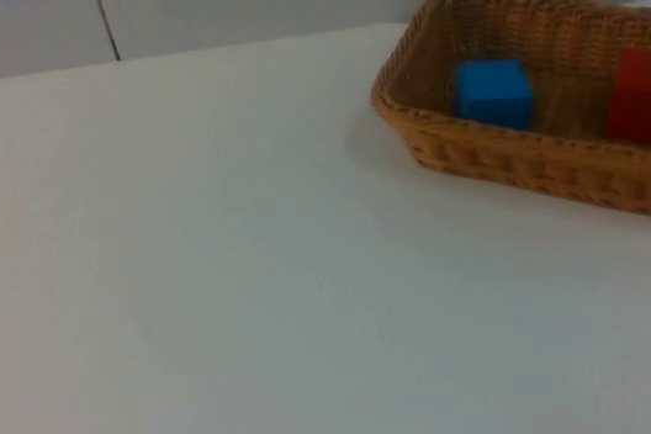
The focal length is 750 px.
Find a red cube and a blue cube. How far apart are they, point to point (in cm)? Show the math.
Red cube: at (646, 105), depth ≈ 56.5 cm
Blue cube: at (493, 86), depth ≈ 56.3 cm
Gap in the image plane ≈ 11.4 cm
Depth gap = 56.5 - 56.3 = 0.2 cm
Straight-line distance = sqrt(gap in the image plane^2 + depth gap^2) = sqrt(11.4^2 + 0.2^2) = 11.4 cm
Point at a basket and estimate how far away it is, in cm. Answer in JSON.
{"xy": [570, 42], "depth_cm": 64.1}
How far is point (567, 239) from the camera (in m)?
0.547
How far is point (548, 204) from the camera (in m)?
0.573
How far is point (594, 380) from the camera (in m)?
0.469
